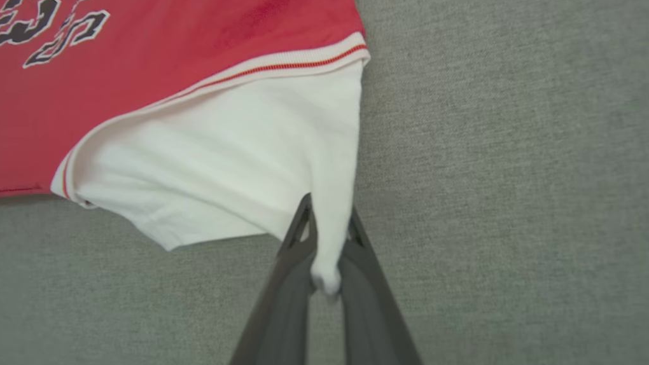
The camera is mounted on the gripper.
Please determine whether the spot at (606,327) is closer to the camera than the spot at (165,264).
yes
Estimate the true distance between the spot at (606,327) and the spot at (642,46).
Around 4.6 inches.
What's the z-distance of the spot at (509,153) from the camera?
Maybe 5.3 inches.
